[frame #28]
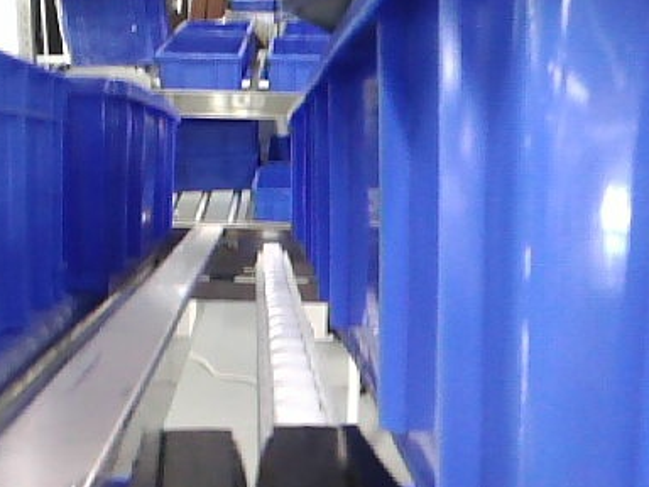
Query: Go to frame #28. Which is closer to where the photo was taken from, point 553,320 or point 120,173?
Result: Point 553,320.
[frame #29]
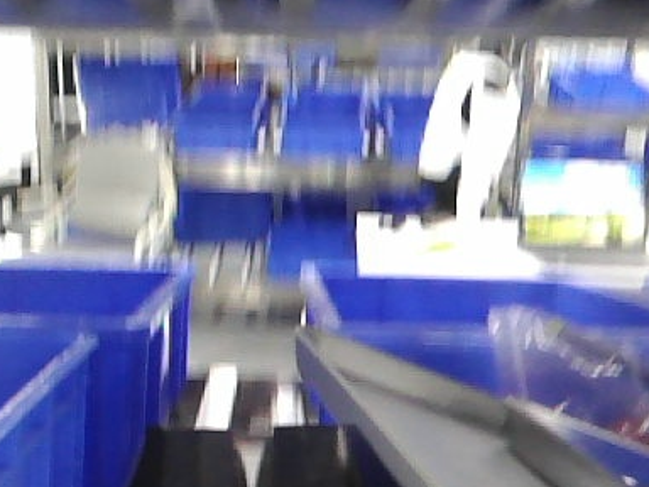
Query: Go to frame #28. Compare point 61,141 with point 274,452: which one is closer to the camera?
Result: Point 274,452.
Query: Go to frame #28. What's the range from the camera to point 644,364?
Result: Roughly 186mm.
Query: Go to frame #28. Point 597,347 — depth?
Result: Roughly 187mm.
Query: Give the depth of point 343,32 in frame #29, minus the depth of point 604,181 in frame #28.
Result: 754mm.
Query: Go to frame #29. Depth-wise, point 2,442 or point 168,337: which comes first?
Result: Point 2,442.
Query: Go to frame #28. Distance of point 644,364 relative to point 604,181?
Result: Roughly 40mm.
